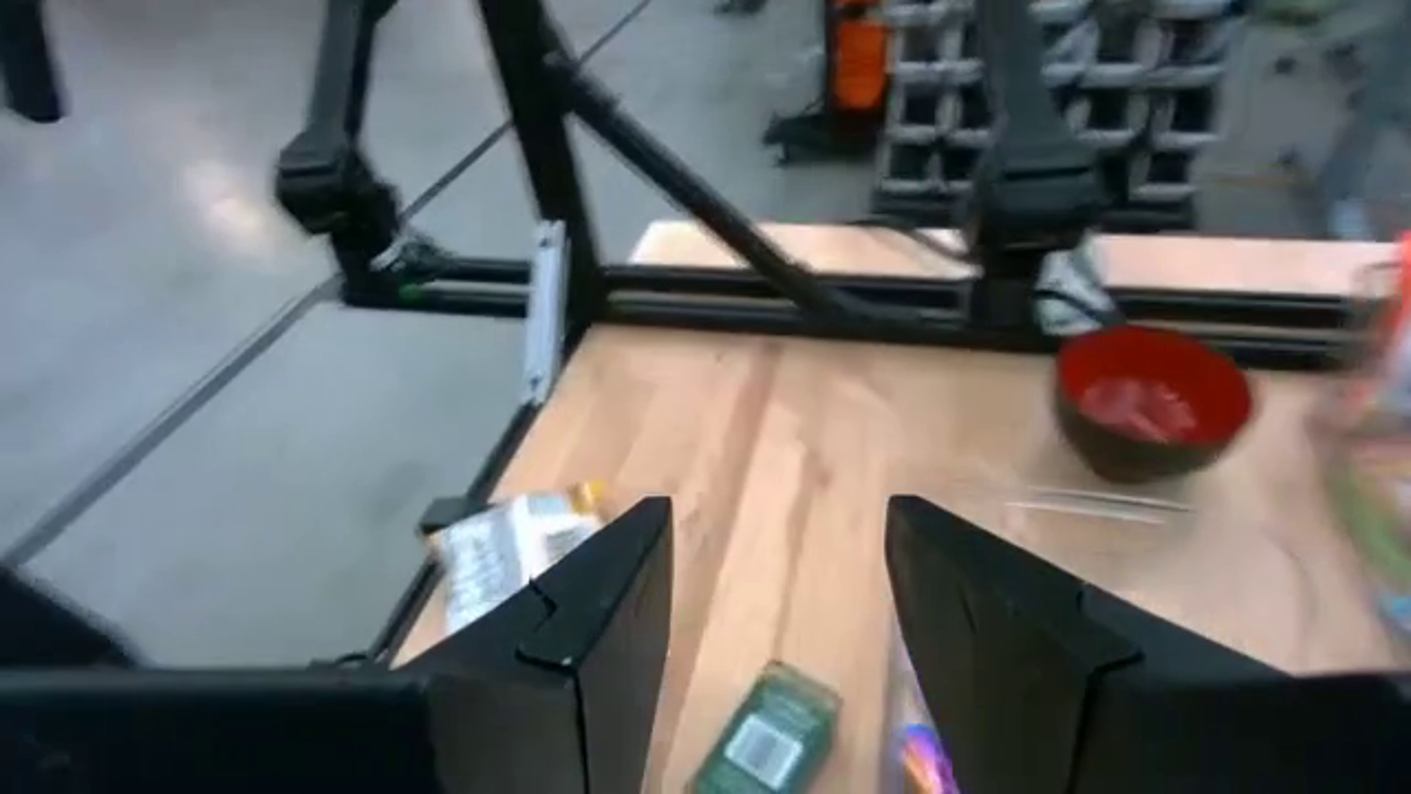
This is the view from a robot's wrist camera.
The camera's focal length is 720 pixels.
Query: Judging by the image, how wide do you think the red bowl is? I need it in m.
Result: 0.11
